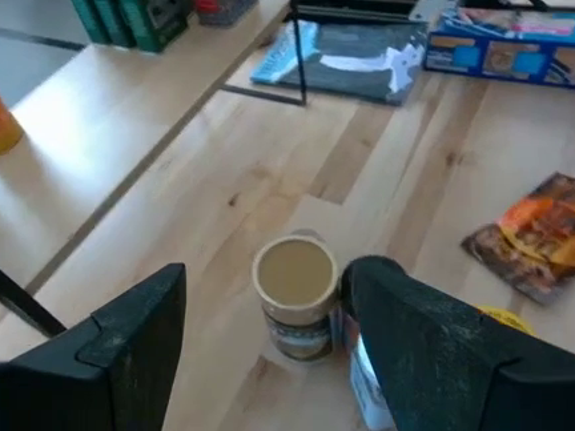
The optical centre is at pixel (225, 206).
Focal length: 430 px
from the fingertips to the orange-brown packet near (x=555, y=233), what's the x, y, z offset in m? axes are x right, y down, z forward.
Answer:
0.277, 0.005, 0.260
